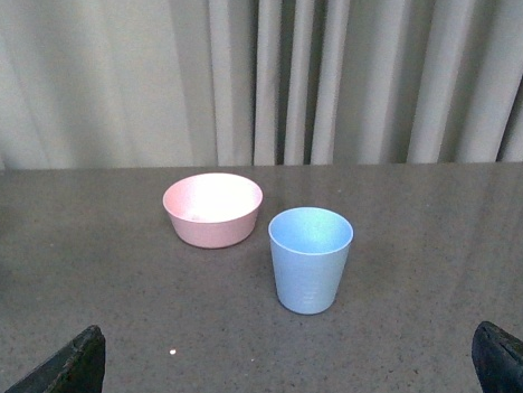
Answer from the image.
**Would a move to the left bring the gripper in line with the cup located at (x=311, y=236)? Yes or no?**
No.

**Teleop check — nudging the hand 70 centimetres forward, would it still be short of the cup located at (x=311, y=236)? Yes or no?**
No.

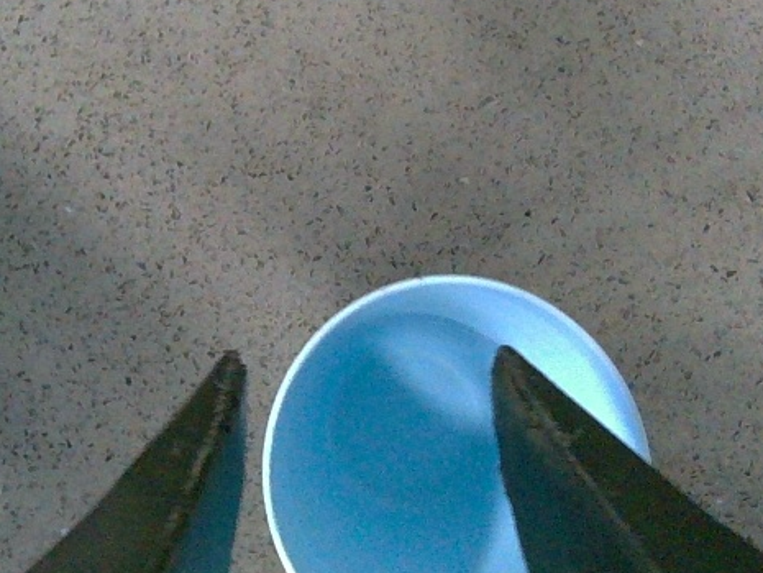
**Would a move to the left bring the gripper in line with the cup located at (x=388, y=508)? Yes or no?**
No.

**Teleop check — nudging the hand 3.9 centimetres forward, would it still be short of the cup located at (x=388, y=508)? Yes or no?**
Yes.

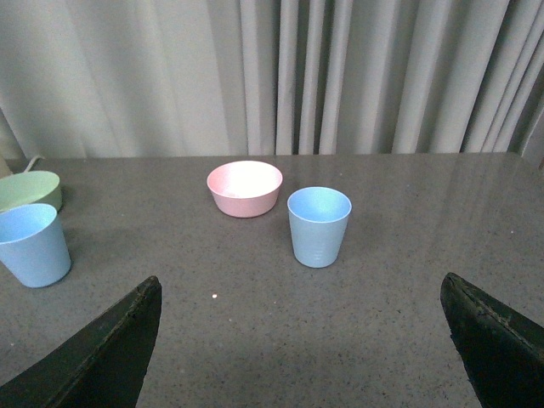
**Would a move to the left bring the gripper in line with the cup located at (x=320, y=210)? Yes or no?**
No.

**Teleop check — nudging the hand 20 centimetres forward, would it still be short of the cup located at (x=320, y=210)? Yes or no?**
Yes.

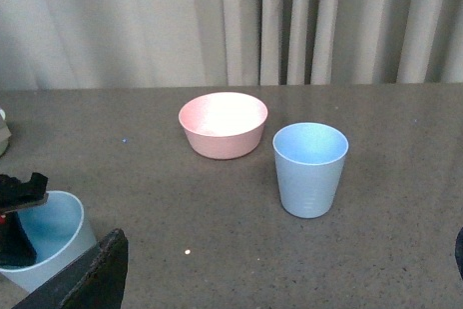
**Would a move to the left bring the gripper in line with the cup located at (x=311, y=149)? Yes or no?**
No.

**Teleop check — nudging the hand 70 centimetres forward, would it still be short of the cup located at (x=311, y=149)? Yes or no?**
No.

